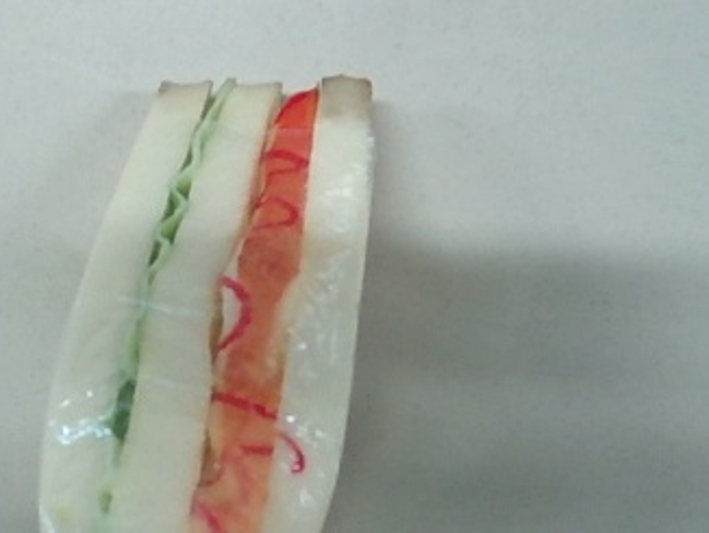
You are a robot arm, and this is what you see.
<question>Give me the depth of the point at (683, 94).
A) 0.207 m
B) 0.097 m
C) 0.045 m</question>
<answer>A) 0.207 m</answer>
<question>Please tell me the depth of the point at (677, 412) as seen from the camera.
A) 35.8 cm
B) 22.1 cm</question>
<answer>B) 22.1 cm</answer>
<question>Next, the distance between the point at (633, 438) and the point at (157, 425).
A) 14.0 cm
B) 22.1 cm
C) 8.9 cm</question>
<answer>A) 14.0 cm</answer>
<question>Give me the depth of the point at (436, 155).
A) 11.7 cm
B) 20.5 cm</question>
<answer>B) 20.5 cm</answer>
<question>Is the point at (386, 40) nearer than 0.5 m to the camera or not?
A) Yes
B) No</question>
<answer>A) Yes</answer>
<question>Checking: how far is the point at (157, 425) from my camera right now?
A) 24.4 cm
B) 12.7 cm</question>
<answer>B) 12.7 cm</answer>
